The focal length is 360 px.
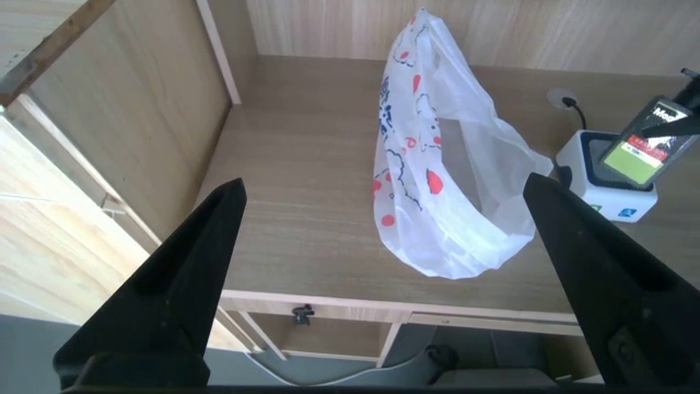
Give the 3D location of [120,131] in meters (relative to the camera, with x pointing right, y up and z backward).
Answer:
(-0.238, 0.076, -0.377)

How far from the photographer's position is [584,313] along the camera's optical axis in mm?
97

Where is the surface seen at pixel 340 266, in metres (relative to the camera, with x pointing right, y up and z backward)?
(-0.010, -0.078, -0.454)

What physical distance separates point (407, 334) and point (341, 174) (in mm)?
713

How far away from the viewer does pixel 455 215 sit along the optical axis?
1.260 feet

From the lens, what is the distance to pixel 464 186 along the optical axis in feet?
1.711

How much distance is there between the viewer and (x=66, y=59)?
0.304m

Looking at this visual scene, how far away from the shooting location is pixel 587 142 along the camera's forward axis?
49.3 cm

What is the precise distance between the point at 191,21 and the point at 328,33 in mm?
245

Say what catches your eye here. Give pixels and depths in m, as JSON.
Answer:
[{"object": "scanner", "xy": [595, 164], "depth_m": 0.477}, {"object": "bag", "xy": [439, 187], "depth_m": 0.385}, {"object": "pack", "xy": [644, 148], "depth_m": 0.418}]

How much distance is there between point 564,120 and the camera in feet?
1.982

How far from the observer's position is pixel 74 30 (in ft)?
1.018

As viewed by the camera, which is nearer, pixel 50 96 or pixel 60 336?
pixel 50 96

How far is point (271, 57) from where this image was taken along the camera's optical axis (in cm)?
68.3

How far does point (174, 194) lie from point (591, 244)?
49.6cm

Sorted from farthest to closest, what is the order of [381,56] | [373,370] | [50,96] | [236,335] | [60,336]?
[60,336] → [373,370] → [236,335] → [381,56] → [50,96]

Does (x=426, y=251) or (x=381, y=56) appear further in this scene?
(x=381, y=56)

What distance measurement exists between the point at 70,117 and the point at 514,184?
1.629 feet
